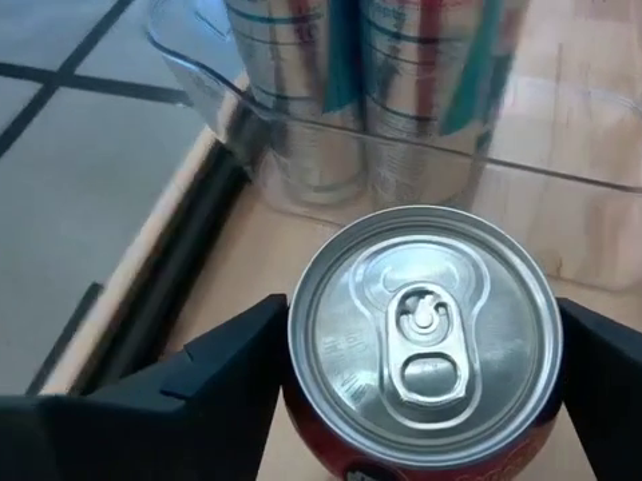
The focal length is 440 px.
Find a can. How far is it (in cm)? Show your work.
Position in the image: (421, 396)
Opposite edges: (290, 341), (561, 344)
Size in pixels = sqrt((561 - 290)^2 + (344 - 341)^2) = 271 px
Actual size ≈ 5.1 cm
Depth = focal length * actual size / size in pixels = 440 * 5.1 / 271 = 8.3 cm
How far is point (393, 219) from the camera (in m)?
0.10
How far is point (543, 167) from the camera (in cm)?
25.3
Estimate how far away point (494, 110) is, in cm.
19.3
